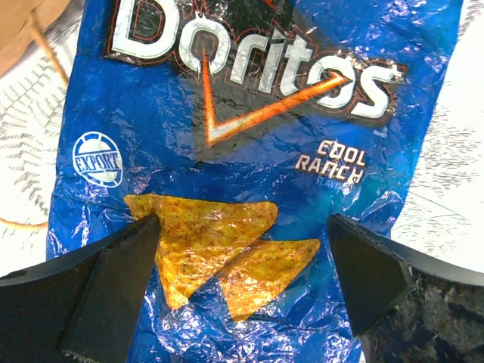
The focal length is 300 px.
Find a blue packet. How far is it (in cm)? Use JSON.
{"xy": [247, 120], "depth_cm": 13.2}
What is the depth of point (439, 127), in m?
0.153
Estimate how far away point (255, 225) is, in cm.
13.5
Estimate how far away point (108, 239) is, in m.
0.107
